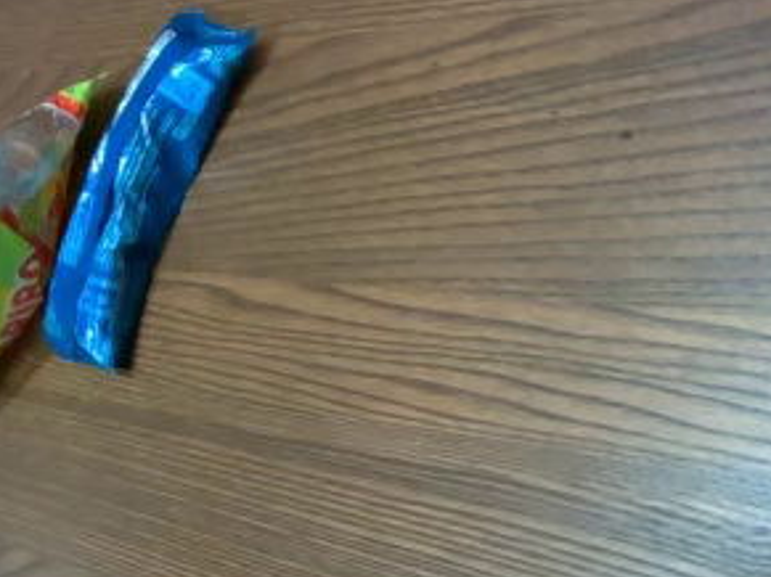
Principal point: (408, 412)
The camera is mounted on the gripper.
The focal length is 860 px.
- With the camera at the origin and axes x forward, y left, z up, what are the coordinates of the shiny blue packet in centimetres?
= [42.4, 12.9, 12.5]
